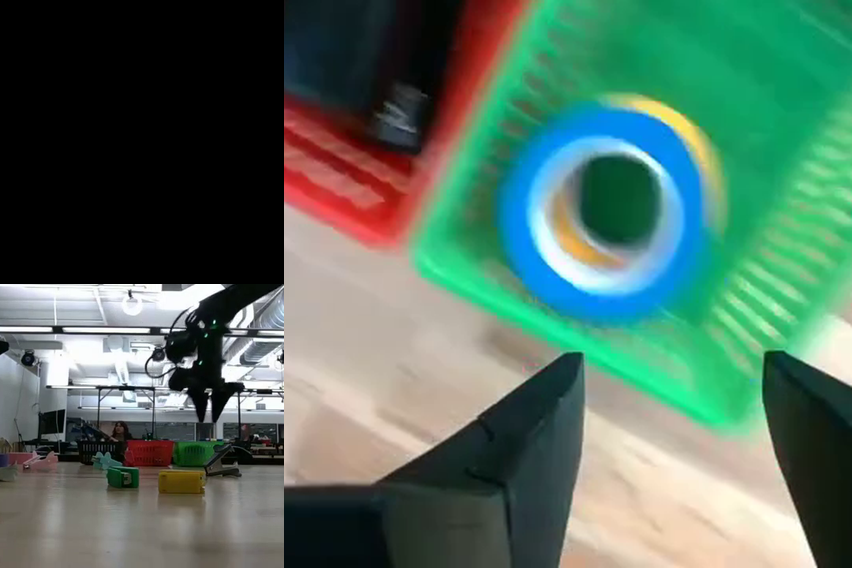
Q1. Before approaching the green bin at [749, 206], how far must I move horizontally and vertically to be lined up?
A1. The move is 3.5 cm right and 1.4 cm up.

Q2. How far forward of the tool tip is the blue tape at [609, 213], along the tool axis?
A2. 9.4 cm along the approach axis.

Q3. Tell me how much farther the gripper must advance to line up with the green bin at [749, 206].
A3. 10.0 cm more.

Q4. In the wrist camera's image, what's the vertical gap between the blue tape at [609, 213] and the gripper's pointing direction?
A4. I'd say 1.3 cm up.

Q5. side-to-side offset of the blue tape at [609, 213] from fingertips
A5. Just about 1.9 cm left.

